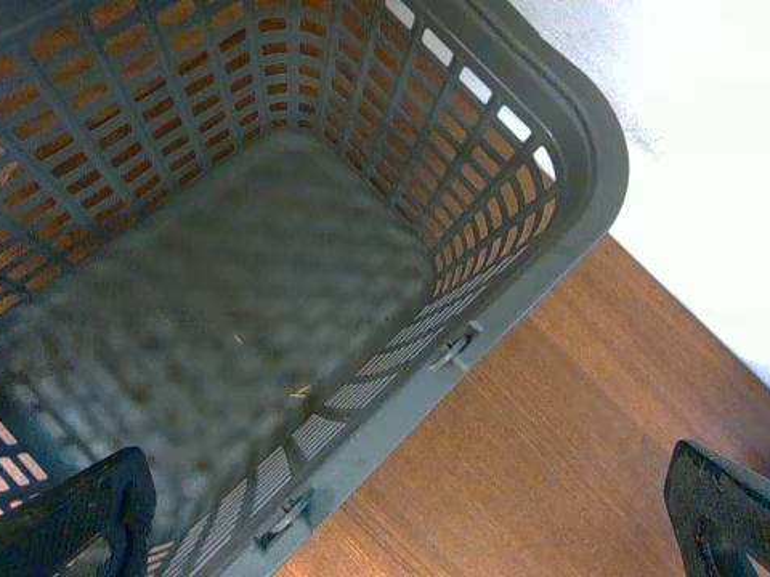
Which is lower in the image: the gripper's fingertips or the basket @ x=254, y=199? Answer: the gripper's fingertips
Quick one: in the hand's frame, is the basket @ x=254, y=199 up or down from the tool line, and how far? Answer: down 6.8 centimetres
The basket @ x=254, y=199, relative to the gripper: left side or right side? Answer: left
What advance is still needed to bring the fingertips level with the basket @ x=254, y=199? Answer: 40.8 centimetres
